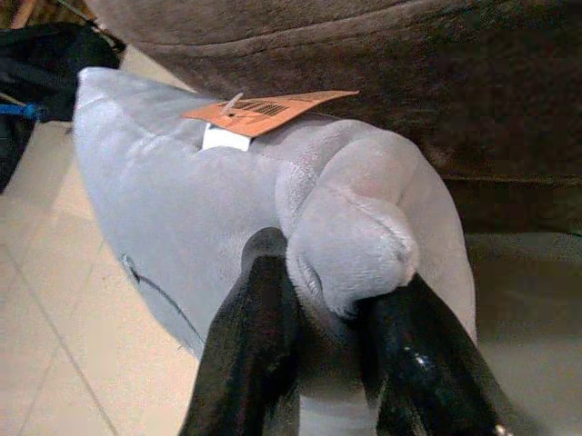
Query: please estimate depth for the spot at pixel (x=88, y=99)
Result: It's about 251 mm away.
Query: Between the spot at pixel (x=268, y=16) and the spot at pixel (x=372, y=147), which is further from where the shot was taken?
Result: I think the spot at pixel (x=268, y=16).
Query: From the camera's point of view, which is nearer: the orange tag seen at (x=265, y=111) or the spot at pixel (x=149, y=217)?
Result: The closer one is the orange tag seen at (x=265, y=111).
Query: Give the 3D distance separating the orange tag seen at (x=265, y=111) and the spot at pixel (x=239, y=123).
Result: About 12 mm, straight-line.
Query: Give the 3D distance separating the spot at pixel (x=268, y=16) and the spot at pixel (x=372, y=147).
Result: 93 mm
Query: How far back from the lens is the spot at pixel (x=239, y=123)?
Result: 133 mm.
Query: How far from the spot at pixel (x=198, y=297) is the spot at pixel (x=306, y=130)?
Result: It comes to 73 mm.
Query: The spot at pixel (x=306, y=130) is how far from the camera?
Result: Somewhere near 117 mm.
